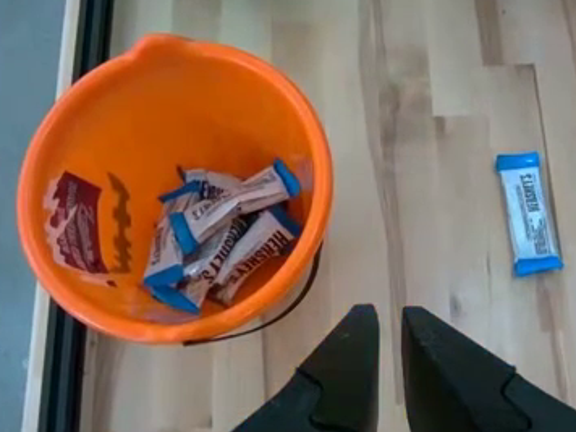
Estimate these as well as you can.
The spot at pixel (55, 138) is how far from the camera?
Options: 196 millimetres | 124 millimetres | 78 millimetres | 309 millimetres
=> 309 millimetres
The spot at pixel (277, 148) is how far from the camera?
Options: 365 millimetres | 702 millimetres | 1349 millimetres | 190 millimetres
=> 365 millimetres
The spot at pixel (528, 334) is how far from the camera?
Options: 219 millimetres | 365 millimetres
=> 365 millimetres
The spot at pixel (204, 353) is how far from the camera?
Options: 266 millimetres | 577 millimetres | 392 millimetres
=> 392 millimetres
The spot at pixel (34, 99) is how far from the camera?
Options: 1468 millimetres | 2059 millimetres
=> 1468 millimetres
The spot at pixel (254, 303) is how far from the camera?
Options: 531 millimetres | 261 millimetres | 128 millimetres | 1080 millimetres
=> 261 millimetres
